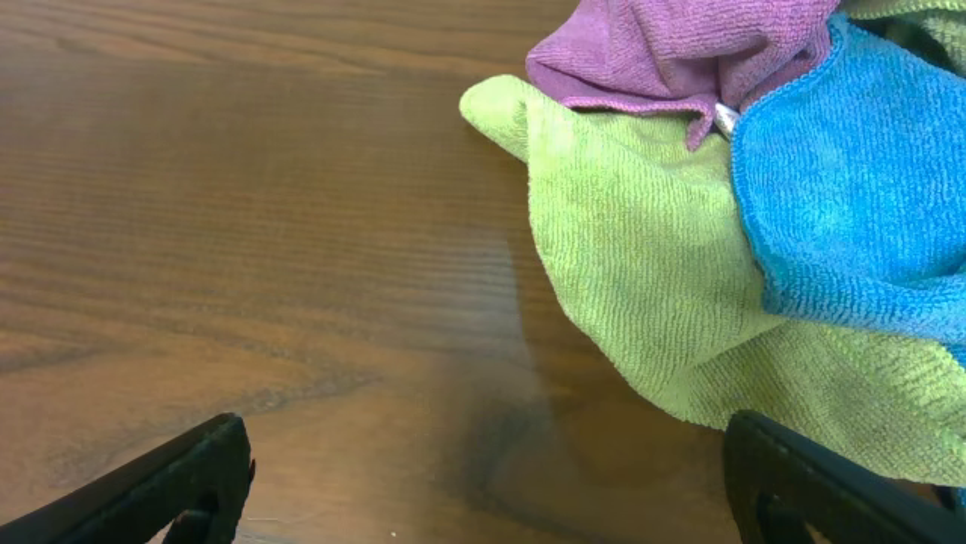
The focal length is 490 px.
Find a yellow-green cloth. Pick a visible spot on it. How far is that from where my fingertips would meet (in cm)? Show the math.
Where the fingertips would meet: pixel (477, 450), depth ~ 9.5 cm
Yellow-green cloth: pixel (642, 247), depth ~ 16.4 cm
Forward = object depth - fingertip depth = 16.4 - 9.5 = 6.9 cm
Right of the fingertips ~ 5.5 cm
Down from the fingertips ~ -4.3 cm
Distance = sqrt(forward**2 + right**2 + down**2) = sqrt(6.9**2 + 5.5**2 + (-4.3)**2) = 9.8 cm
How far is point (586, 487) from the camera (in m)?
0.173
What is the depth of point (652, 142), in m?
0.213
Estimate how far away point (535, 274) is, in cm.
21.7
